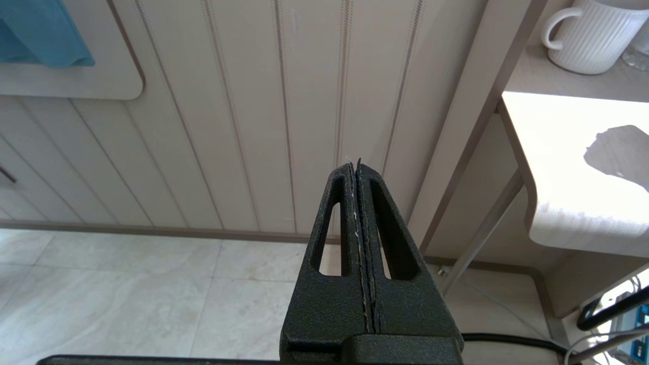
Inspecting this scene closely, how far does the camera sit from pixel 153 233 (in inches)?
45.07

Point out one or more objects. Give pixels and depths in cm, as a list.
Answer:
- mug [587,35]: 45.1 cm

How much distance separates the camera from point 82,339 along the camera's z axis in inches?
37.29

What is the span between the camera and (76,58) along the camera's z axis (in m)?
0.64

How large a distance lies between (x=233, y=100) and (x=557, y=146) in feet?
1.91

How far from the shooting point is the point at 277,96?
699 mm

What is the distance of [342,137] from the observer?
0.77 metres

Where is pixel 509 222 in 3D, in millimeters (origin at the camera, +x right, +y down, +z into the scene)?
(521, 106, 904)

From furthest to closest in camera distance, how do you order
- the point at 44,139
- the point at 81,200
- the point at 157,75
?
the point at 81,200, the point at 44,139, the point at 157,75

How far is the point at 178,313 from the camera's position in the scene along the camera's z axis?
97.8 cm

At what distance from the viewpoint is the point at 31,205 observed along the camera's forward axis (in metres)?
1.10

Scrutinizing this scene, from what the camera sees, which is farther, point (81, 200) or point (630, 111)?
point (81, 200)

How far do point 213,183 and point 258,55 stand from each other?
42.3cm

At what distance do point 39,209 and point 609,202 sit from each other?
144.0 centimetres

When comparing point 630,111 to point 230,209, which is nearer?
point 630,111

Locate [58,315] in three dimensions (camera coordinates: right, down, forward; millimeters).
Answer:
(-777, 395, 1003)

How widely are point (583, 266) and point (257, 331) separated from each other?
90.4 cm

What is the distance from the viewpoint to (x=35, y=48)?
2.034 ft
